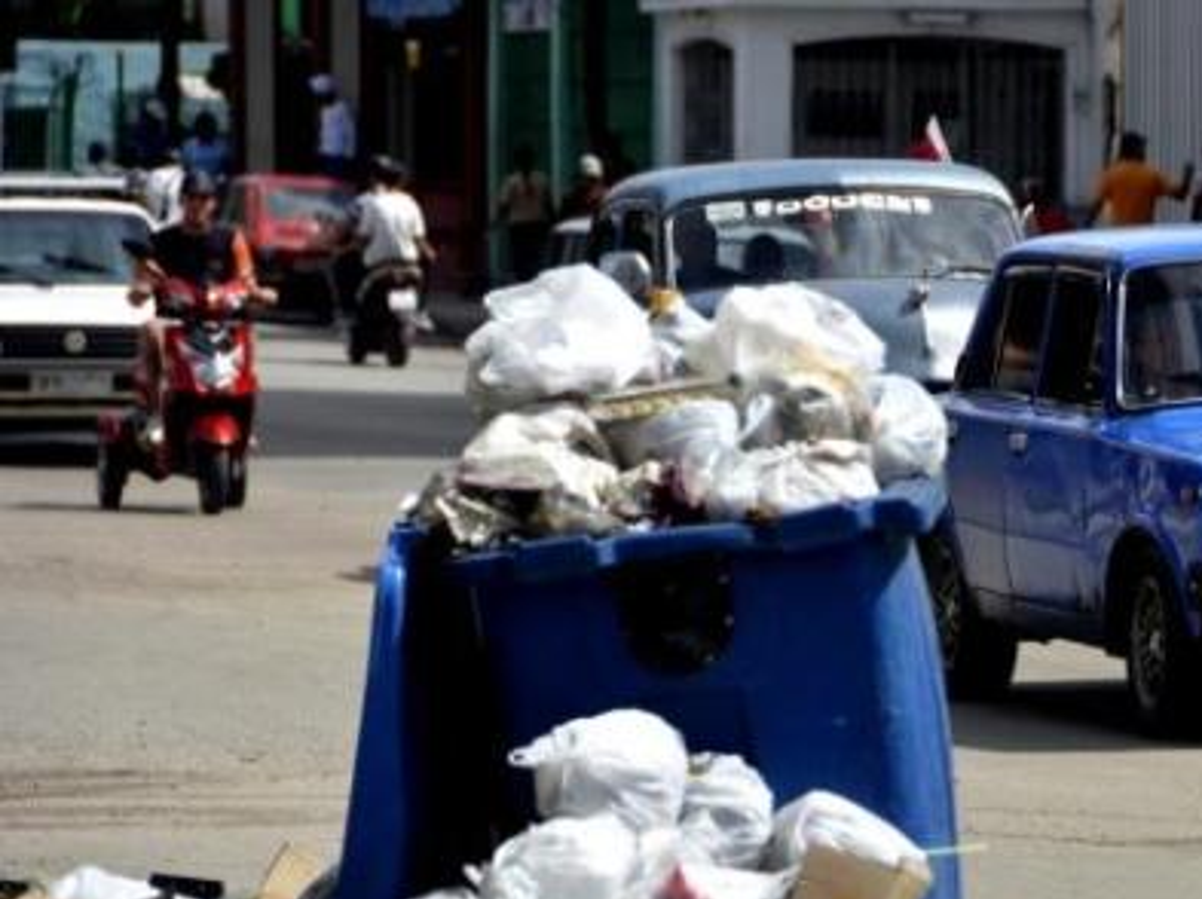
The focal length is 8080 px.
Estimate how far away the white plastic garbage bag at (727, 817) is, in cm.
1562.0
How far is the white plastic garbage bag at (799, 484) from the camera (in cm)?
1614.2
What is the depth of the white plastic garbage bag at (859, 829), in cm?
1529.4
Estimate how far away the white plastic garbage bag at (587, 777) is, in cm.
1563.3
